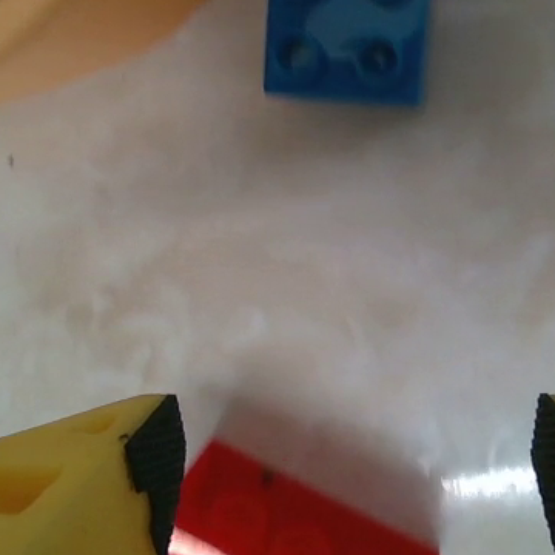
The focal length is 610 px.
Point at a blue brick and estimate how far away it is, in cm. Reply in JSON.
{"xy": [349, 22], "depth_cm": 11.6}
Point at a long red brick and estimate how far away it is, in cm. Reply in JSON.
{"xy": [296, 515], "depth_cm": 13.9}
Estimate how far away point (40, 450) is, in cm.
7.1
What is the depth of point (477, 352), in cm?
14.0
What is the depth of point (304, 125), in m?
0.141
